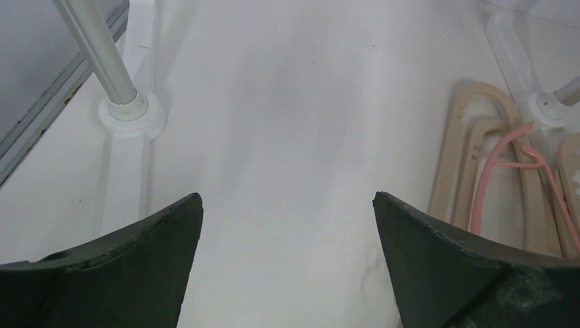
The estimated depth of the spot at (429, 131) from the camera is 0.364 m.
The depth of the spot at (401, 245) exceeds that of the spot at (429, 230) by 0.021 m.
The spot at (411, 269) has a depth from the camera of 0.105 m.
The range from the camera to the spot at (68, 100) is 0.330 m.
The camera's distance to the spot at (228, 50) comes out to 0.384 m.
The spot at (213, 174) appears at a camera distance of 0.306 m.
